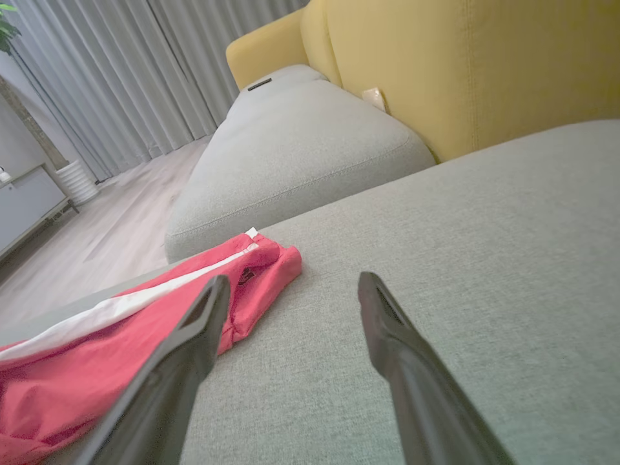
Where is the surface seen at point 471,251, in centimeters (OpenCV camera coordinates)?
(12.0, 1.5, 24.3)

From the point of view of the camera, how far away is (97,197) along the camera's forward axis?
300.1 centimetres

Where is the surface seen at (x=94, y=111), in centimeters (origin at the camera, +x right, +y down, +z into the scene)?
(-228.8, -129.2, 331.2)

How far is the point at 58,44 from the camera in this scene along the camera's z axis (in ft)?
9.848

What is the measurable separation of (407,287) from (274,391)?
0.384ft

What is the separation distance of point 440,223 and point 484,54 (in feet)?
1.061

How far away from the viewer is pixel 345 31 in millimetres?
1089

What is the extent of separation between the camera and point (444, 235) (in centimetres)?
26.9

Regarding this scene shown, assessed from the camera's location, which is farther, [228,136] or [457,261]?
[228,136]

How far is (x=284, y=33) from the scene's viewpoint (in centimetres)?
245.3

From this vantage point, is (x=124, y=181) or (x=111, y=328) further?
(x=124, y=181)

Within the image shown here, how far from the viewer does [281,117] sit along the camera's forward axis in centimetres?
93.9

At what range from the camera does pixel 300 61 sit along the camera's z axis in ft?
8.351

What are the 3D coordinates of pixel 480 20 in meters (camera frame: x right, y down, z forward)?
(0.223, -0.277, 0.444)

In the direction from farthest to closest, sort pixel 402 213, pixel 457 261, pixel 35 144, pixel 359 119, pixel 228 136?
pixel 35 144, pixel 228 136, pixel 359 119, pixel 402 213, pixel 457 261

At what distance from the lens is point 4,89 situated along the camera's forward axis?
2.612m

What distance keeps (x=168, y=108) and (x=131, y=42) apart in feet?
2.156

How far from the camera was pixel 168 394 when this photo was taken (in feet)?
0.205

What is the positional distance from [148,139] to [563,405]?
405.6 centimetres

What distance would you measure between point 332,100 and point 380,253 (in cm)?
77.5

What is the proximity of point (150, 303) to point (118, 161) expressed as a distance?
4.001 meters

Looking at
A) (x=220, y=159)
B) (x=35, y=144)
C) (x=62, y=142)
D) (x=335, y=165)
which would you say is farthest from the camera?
(x=62, y=142)
